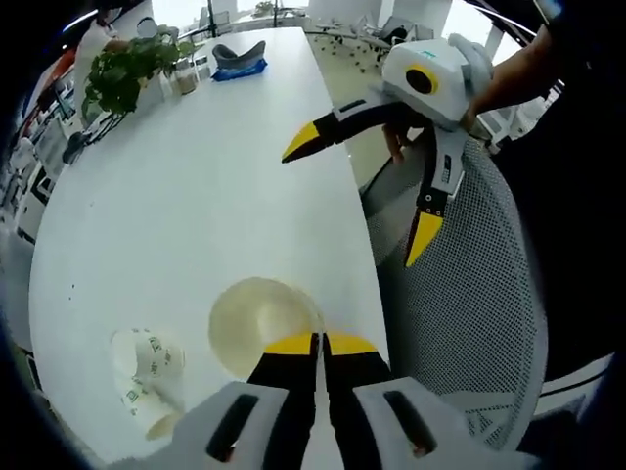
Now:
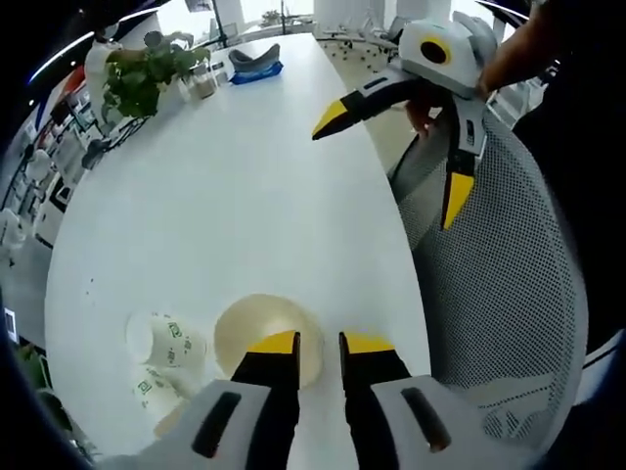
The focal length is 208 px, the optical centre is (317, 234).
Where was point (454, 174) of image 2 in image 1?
[422, 214]
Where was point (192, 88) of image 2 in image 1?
[173, 83]
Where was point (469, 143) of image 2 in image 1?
[444, 180]
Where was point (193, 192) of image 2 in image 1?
[168, 200]
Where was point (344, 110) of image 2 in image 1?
[317, 134]
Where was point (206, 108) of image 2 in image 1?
[187, 105]
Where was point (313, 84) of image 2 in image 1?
[295, 85]
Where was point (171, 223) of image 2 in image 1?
[147, 232]
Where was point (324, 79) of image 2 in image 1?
[307, 81]
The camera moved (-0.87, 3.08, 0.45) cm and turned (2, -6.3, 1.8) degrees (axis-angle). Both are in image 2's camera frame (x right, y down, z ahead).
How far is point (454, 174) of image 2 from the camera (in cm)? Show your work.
Match in image 1: (422, 214)
Lens distortion: too large to triangulate
Depth by eye ~ 13.4 cm
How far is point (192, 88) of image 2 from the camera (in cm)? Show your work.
Match in image 1: (173, 83)
Lens distortion: too large to triangulate
Depth by eye ~ 46.3 cm
